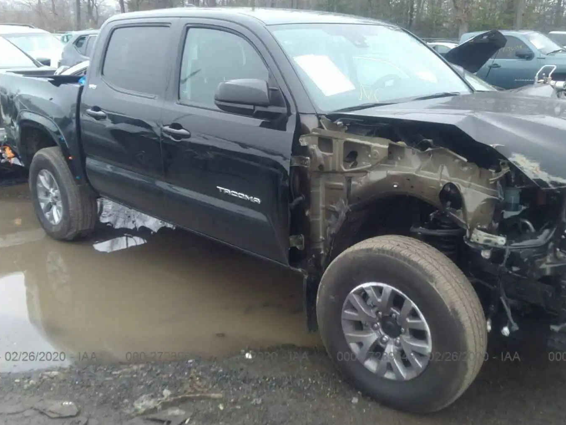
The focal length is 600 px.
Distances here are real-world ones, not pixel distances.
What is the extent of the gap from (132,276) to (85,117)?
1.29m

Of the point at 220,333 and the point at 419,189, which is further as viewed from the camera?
the point at 220,333

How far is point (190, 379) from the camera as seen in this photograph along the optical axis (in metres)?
3.39

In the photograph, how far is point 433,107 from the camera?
318 cm

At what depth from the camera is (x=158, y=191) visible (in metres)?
4.23

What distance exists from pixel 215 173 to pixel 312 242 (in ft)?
2.55

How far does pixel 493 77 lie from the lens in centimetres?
1205

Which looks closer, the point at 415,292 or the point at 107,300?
the point at 415,292

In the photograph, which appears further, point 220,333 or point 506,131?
point 220,333

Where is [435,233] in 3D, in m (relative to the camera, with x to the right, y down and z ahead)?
(0.73, 0.10, 2.85)

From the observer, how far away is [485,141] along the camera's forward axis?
255cm

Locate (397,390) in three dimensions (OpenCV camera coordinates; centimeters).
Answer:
(56, 87, 293)

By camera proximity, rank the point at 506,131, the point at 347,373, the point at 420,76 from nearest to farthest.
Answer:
the point at 506,131 < the point at 347,373 < the point at 420,76

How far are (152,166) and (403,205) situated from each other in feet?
6.11

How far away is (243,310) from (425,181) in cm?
193

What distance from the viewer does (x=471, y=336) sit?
8.54ft

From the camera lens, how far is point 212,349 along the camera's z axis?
3736 millimetres

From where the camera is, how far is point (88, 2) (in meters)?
28.6

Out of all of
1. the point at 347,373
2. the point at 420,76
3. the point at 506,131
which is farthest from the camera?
the point at 420,76

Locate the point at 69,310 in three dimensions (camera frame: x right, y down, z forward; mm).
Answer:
(-1489, 682, 4344)

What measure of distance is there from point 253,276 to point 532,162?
108 inches

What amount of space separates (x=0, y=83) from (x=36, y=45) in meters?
9.68

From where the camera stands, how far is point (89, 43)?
1245 cm
